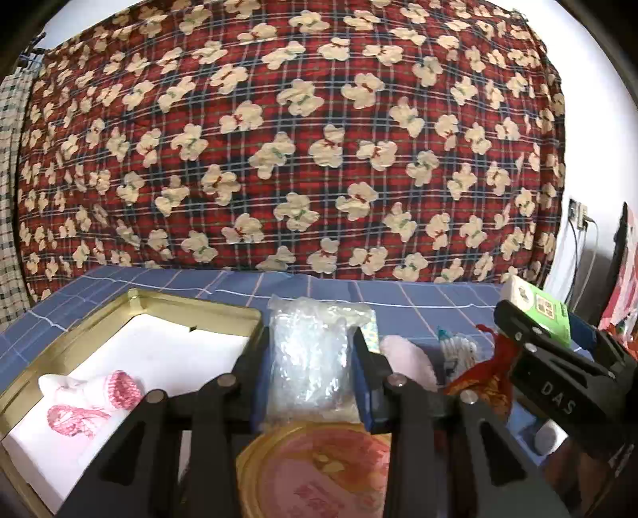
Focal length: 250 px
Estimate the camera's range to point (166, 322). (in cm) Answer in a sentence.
The distance between the lens and point (166, 322) is 26.7 centimeters.

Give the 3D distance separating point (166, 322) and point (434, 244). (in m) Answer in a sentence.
Between point (166, 322) and point (434, 244), the distance is 0.496 meters.

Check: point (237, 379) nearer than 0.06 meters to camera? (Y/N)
N.

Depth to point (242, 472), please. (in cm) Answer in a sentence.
Point (242, 472) appears at a camera distance of 8.8 centimeters.

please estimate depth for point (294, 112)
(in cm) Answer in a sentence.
The distance between the lens and point (294, 112) is 33.9 centimeters.

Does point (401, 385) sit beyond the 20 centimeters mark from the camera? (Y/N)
N.

